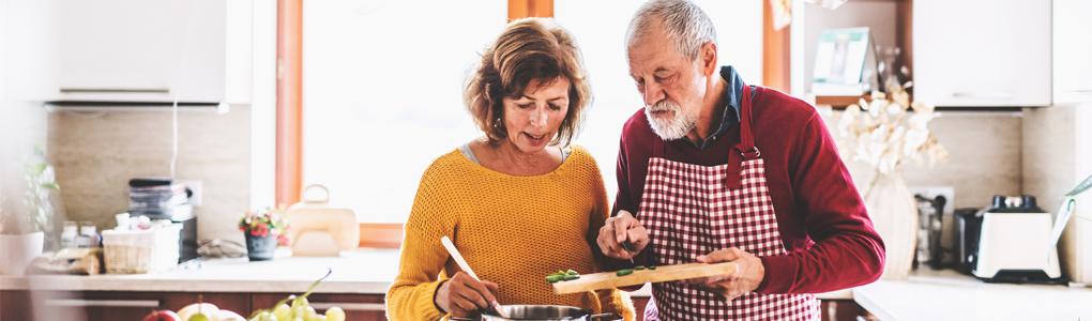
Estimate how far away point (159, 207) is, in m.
2.297
